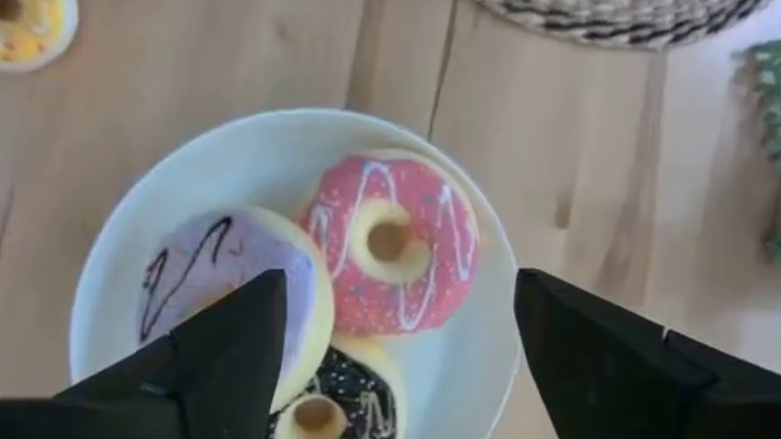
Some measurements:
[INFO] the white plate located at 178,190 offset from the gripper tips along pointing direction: 10cm
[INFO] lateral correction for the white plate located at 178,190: left
